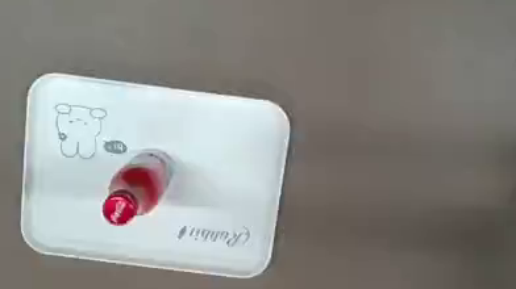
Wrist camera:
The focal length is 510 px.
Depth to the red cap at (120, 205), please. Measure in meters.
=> Its depth is about 0.438 m.
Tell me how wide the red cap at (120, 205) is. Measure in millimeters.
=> roughly 30 mm
